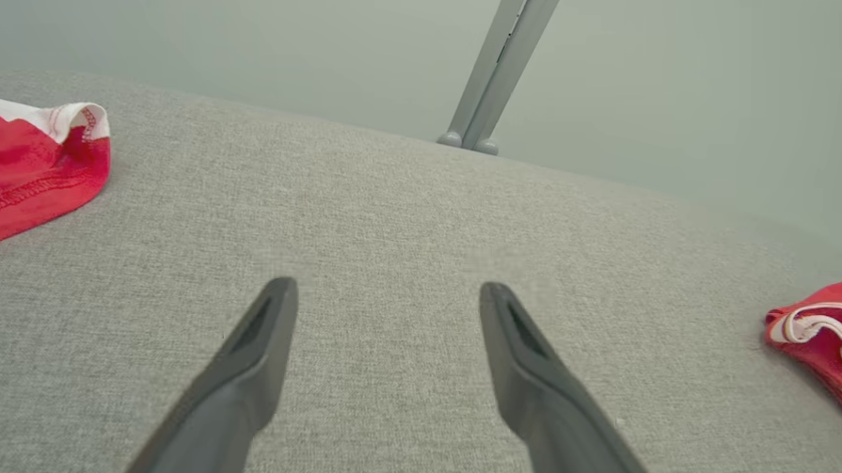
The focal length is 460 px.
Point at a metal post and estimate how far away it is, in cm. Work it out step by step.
Position in the image: (505, 50)
Opposite edges: (486, 34), (531, 54)
Apparent size = √((531 - 486)² + (54 - 34)²) = 49 px
True size ≈ 6.8 cm
Depth = focal length × true size / apparent size = 460 × 6.8 / 49 = 63.8 cm
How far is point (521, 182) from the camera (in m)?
0.363
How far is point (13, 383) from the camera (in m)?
0.149
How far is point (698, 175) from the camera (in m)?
0.780
